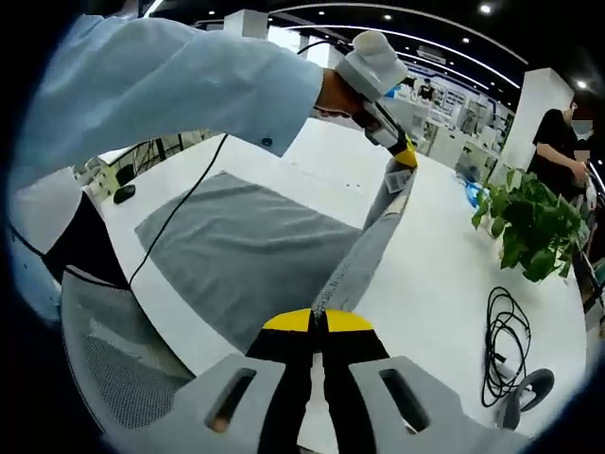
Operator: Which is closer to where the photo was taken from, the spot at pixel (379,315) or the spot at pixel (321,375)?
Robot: The spot at pixel (321,375)
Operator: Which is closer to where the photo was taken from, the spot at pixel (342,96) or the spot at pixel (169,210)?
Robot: The spot at pixel (342,96)
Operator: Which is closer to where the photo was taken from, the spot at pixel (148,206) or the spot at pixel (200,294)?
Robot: The spot at pixel (200,294)
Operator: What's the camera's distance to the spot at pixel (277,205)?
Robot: ~48.1 centimeters
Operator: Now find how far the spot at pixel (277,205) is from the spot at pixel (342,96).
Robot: ~32.4 centimeters
